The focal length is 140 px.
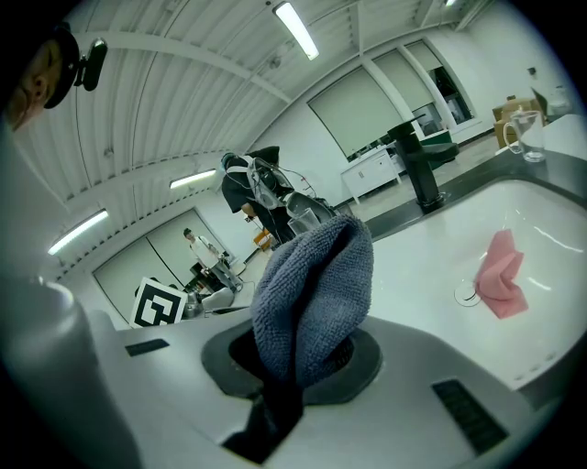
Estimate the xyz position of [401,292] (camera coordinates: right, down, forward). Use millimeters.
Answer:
(148, 82, 156)

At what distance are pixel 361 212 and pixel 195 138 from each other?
11.031ft

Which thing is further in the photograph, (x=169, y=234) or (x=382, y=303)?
(x=169, y=234)

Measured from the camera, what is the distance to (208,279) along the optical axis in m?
3.27

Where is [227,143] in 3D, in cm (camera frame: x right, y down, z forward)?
(-161.3, -219.0, 281.5)

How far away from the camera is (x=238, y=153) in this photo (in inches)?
131.65

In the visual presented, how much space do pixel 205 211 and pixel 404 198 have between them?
5.18 meters

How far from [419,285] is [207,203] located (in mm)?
5254

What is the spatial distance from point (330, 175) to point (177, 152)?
10.714 feet

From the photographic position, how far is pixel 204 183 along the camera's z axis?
380.6 cm

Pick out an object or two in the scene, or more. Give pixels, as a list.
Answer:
- bunched blue-grey cloth (312, 294)
- pink rag (503, 274)

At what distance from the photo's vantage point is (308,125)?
2724 millimetres

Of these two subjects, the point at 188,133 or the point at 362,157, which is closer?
the point at 188,133

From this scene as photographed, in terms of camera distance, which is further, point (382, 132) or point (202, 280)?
point (202, 280)

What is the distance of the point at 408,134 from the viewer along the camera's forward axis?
18.5cm

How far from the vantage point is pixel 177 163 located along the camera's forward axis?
2.01 m

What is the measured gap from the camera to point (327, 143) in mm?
2794

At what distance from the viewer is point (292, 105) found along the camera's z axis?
8.439 ft
